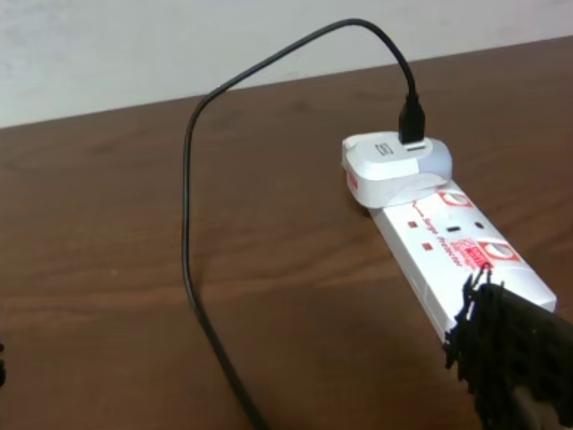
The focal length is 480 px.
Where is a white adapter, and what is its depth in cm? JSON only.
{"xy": [395, 172], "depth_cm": 34.1}
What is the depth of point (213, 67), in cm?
60.8
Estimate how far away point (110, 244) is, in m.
0.393
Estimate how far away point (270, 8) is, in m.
0.575
